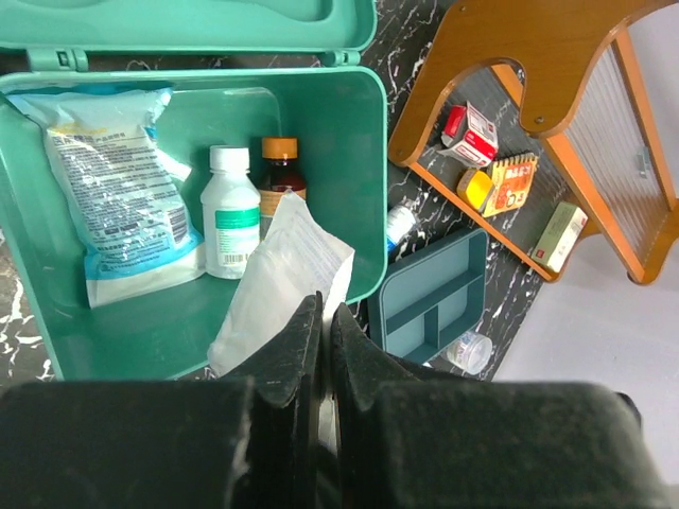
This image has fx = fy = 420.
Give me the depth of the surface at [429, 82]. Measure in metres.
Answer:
0.43
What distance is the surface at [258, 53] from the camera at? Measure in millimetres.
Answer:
214
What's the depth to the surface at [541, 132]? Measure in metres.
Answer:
0.33
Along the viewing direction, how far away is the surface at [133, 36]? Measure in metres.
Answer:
0.18
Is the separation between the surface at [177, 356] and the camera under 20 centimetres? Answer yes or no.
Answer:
No.
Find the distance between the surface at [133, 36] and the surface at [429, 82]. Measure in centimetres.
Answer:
33
